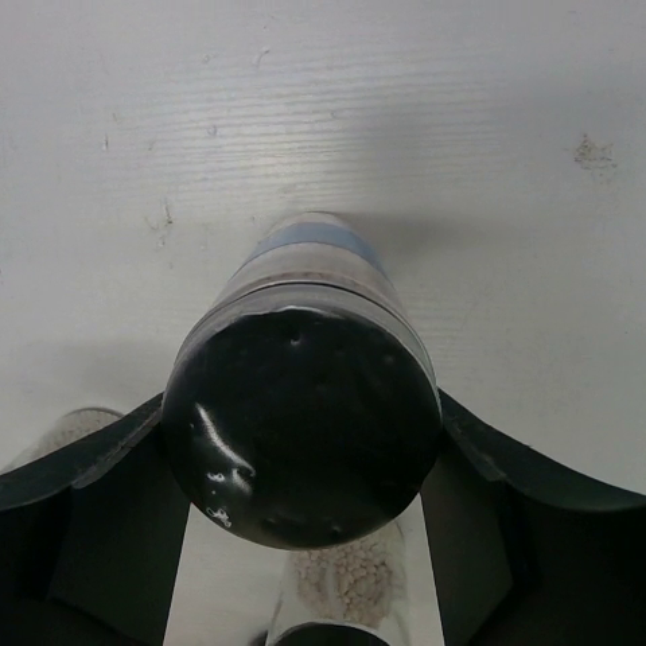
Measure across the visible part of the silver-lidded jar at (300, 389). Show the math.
Physical size ≈ 5.6 cm
Edges: (207, 314), (420, 485)
Size in the image = √((420 - 207)² + (485 - 314)²) = 273 px
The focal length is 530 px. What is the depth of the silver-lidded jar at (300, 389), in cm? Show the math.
Distance = focal length × physical size / size in the image = 530 × 5.6 / 273 = 10.9 cm
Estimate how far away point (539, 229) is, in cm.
23.5
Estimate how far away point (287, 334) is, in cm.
9.9
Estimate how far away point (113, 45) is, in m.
0.227
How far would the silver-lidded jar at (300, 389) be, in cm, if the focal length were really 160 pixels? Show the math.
Distance = focal length × physical size / size in the image = 160 × 5.6 / 273 = 3.3 cm
